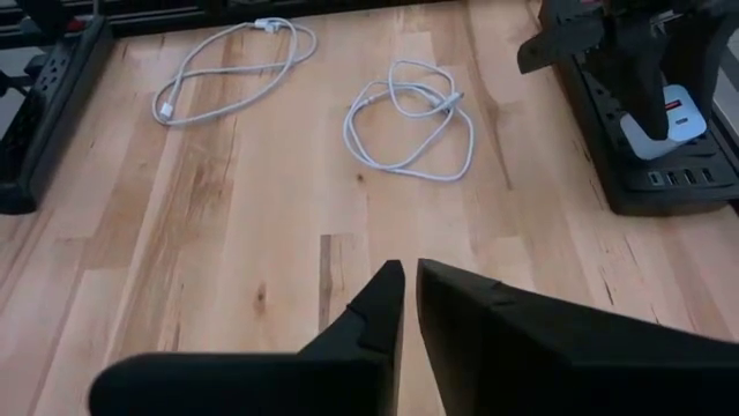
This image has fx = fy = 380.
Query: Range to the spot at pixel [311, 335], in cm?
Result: 29.9 cm.
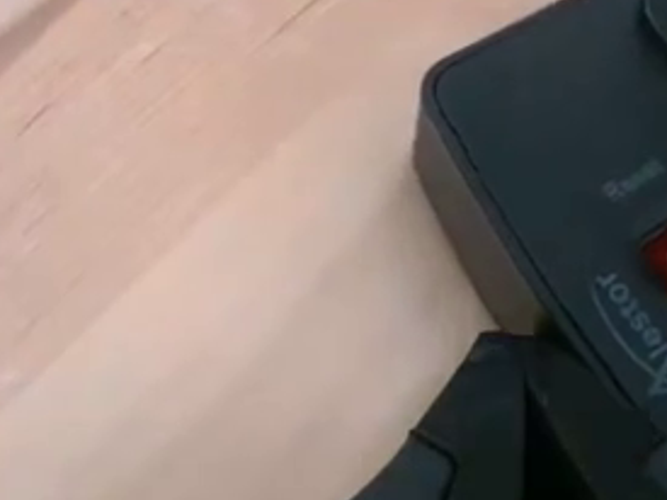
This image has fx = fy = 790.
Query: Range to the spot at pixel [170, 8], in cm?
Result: 14.1 cm.
